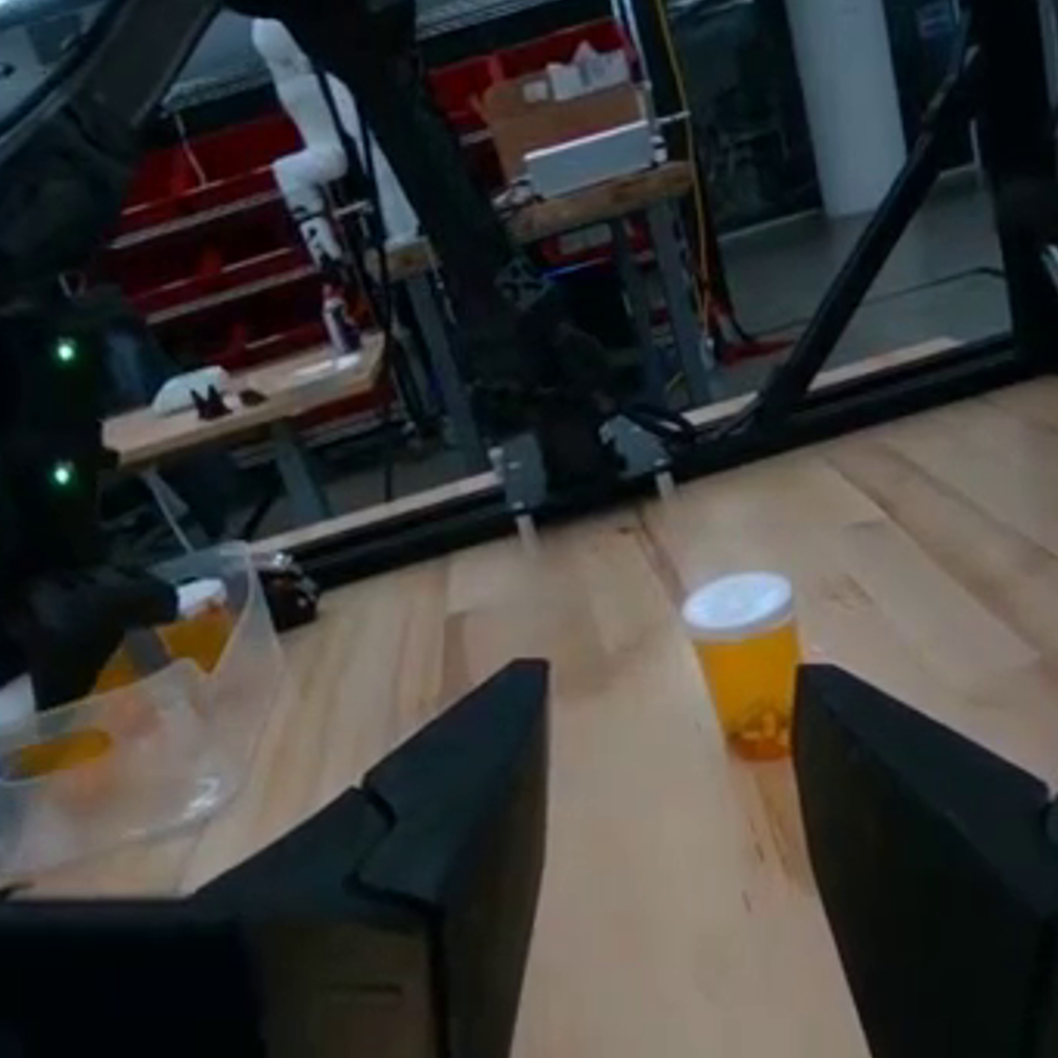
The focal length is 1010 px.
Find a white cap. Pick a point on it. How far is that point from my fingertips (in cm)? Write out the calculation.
Where the fingertips would meet: pixel (694, 718), depth ≈ 11.0 cm
White cap: pixel (739, 606), depth ≈ 40.0 cm
Forward = object depth − fingertip depth = 40.0 − 11.0 = 29.0 cm
Right of the fingertips ≈ 4.5 cm
Down from the fingertips ≈ 0.6 cm
Distance = √(forward² + right² + down²) = √(29.0² + 4.5² + 0.6²) = 29.4 cm
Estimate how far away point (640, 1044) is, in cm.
30.3
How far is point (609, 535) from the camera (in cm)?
71.5
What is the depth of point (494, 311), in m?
0.691
